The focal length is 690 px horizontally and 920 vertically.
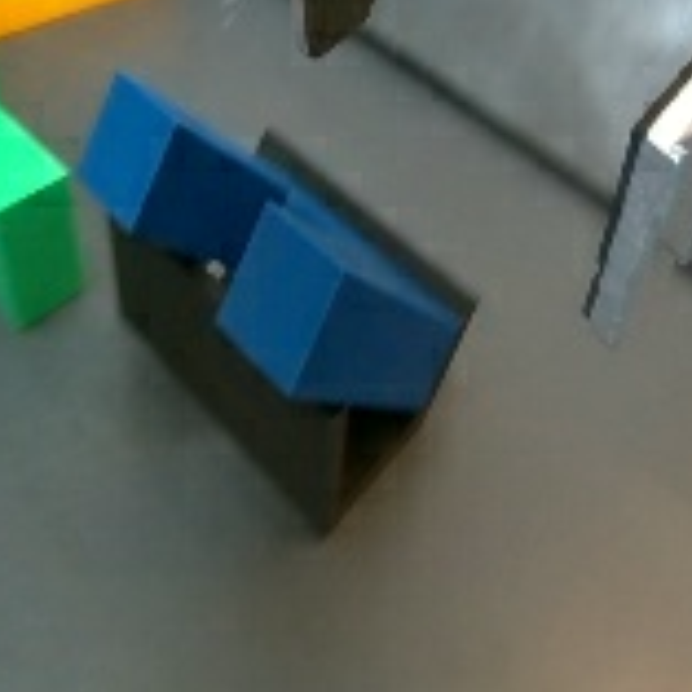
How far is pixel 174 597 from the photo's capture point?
0.767 feet

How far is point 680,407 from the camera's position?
30.1 cm

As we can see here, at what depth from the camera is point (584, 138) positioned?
15.25 inches

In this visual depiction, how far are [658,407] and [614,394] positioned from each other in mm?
21

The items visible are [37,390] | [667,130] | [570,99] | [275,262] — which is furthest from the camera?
[570,99]

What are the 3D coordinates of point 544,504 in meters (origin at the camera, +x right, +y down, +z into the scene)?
(0.078, 0.046, 0.266)

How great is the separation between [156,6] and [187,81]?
3.00 inches

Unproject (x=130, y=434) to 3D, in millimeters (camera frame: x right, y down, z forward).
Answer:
(-79, 24, 268)

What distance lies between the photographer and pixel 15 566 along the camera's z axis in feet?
0.772

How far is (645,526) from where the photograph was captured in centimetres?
26.4

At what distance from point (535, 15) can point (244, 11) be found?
196 millimetres

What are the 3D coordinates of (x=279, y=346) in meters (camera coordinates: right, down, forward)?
(-0.017, 0.000, 0.191)

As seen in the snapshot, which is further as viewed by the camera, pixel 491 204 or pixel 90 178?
pixel 491 204

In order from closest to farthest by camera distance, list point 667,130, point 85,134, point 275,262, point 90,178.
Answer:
point 667,130 < point 275,262 < point 90,178 < point 85,134

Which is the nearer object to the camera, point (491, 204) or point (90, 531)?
point (90, 531)

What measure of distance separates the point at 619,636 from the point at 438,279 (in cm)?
12.0

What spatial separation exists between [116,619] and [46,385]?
0.083 m

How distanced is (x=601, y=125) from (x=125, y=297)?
0.878 ft

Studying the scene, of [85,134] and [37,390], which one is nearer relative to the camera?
[37,390]

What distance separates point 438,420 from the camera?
0.935 ft

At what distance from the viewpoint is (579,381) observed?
12.01 inches

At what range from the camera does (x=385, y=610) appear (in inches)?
9.34

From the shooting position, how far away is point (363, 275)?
19.7 cm
